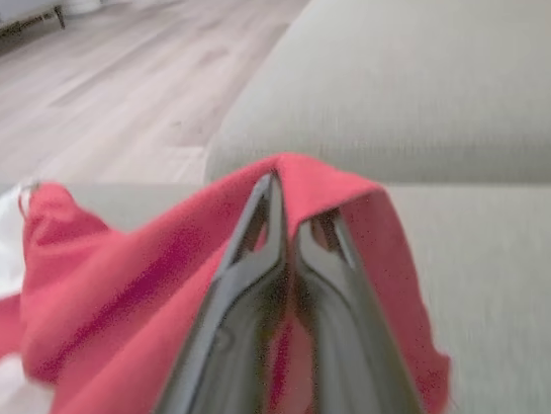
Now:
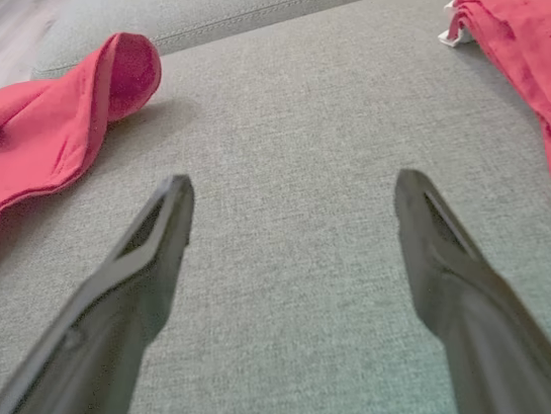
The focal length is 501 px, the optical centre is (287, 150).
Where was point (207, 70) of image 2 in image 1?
[462, 257]
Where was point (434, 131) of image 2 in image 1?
out of view
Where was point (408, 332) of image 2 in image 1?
out of view
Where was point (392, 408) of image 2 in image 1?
out of view
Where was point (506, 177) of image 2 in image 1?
out of view
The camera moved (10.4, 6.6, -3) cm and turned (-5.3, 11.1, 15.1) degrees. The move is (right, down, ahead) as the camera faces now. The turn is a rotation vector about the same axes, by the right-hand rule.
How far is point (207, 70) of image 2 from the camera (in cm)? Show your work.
Match in image 1: (462, 257)
Lens distortion: small
With the camera's turn undone = (462, 257) rotated by (5.3, -11.1, -15.1) degrees = (373, 172)
Parallax in x = 373 - 207 = 166 px
Pixels from centre = 373 - 287 = 86 px
Depth = (focal length · move right - pixels from centre · move ahead) / parallax = (501 · 10.4 - 86 · (-3)) / 166 = (5210.4 - (-258)) / 166 = 5468.4 / 166 = 32.9 cm
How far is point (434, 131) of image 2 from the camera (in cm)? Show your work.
Match in image 1: out of view, so can't triangulate
Depth by eye ≈ 21.7 cm
